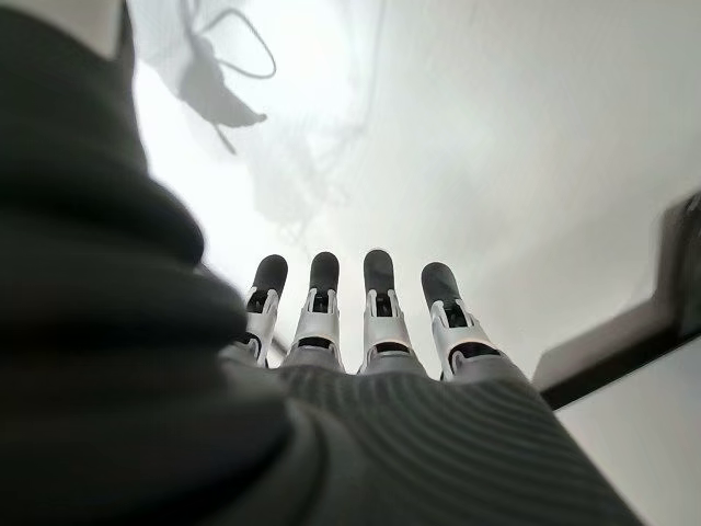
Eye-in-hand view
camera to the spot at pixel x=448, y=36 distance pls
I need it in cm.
About 18.4cm.
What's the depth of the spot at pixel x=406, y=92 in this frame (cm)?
About 20.6cm.
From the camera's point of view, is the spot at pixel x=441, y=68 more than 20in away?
No.
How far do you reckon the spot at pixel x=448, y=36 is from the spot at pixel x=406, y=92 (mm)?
About 35mm.
